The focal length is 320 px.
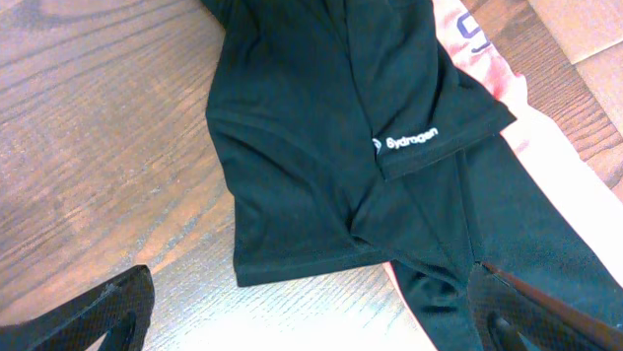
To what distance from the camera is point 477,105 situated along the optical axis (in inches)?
12.24

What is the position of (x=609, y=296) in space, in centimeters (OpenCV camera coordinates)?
(30.0, 12.2, 32.5)

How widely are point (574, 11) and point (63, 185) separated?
539 millimetres

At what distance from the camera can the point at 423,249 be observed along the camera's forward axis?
0.30 metres

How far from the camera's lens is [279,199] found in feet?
0.99

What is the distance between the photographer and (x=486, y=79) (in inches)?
13.05

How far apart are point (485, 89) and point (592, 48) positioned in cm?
14.1

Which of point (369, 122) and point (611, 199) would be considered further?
point (611, 199)

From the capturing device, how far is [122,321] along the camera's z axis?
0.281 feet

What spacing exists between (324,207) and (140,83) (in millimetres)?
214

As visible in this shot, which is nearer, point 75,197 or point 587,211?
point 75,197

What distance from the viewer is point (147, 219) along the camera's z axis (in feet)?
0.96

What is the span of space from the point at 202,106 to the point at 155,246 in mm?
139

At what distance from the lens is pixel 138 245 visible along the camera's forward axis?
11.44 inches

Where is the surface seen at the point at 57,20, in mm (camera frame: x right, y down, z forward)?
(-244, -149, 300)

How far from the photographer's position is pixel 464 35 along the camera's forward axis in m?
0.34

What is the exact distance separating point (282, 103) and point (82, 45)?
200mm

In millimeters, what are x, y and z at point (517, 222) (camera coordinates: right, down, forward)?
(207, 47, 323)

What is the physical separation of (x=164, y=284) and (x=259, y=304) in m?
0.09

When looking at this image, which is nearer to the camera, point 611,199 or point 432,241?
point 432,241

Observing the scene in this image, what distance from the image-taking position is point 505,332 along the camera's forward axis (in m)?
0.08
